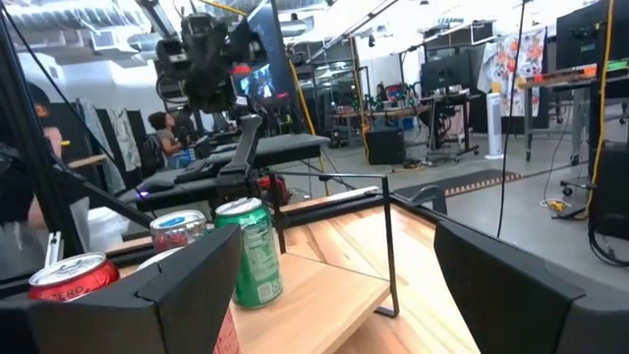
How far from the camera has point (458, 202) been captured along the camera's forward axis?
9.691ft

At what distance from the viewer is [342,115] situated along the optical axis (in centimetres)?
520.0

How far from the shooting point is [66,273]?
260 millimetres

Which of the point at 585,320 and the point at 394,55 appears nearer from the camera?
the point at 585,320

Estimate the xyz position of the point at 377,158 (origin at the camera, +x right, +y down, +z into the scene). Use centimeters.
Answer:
(98.3, -30.2, 482.1)

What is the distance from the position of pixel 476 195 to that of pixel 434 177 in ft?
2.441

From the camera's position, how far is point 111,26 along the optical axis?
4073 millimetres

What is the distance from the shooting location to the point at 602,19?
2.108 meters

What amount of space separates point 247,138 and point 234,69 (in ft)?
0.844

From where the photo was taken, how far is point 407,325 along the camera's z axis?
374 mm

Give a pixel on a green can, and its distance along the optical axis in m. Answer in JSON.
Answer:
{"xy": [251, 251], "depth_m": 0.360}

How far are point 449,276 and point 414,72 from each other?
557.2cm

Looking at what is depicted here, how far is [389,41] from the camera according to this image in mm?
5092

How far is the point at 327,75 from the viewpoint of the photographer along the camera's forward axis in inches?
201.27

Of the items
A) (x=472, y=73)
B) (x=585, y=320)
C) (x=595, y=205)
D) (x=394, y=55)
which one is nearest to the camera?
(x=585, y=320)

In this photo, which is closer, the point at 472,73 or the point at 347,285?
the point at 347,285

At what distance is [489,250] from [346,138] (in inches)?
210.48

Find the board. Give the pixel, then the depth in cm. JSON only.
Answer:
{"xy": [325, 285], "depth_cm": 40.8}

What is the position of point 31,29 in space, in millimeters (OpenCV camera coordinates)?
(-3521, -1876, 3949)
